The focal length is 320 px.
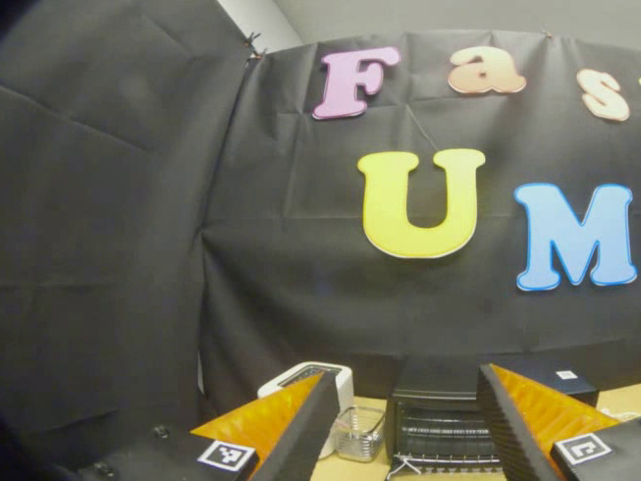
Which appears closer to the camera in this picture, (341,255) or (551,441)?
(551,441)

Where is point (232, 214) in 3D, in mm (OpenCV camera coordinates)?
(-287, -91, 978)

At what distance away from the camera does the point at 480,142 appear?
2.518 feet

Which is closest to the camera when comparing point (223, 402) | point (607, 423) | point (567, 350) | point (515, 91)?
point (607, 423)

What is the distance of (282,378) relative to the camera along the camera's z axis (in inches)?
22.88

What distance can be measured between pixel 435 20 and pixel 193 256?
259.9 centimetres

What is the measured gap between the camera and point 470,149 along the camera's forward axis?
77.2 centimetres

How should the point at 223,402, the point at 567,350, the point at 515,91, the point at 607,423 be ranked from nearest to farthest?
the point at 607,423, the point at 567,350, the point at 515,91, the point at 223,402

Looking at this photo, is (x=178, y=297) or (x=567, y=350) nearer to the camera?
(x=567, y=350)

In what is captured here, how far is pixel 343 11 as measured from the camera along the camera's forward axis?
2.013 meters

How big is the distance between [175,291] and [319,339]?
43.8 centimetres

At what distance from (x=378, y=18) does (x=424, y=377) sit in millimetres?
2842

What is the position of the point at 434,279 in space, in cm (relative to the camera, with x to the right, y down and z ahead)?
(28.3, 11.3, 74.5)

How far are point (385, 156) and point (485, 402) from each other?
840mm

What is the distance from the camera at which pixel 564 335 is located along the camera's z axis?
583 mm

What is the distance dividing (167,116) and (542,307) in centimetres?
125.7

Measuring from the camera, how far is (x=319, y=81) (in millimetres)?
1050

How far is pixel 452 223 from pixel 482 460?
2.086 feet

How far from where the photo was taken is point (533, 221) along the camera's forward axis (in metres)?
0.669

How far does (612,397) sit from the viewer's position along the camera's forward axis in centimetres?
44.6

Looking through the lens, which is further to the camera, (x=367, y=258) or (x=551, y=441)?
(x=367, y=258)

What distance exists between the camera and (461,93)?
2.708ft

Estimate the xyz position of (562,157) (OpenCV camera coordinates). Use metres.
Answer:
(0.665, -0.271, 0.656)
